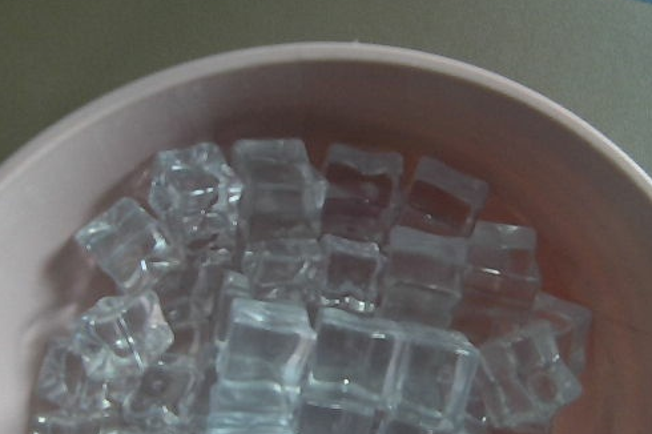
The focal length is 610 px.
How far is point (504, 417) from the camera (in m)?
0.18
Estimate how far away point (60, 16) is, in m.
0.21
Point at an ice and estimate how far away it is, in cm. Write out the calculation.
Position in the image: (125, 240)
Edges: (101, 214), (158, 278)
Size in the image = √((158 - 101)² + (278 - 214)²) = 86 px
Actual size ≈ 2.3 cm
Depth = focal length · actual size / size in the image = 610 · 2.3 / 86 = 16.3 cm
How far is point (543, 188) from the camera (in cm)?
16.6
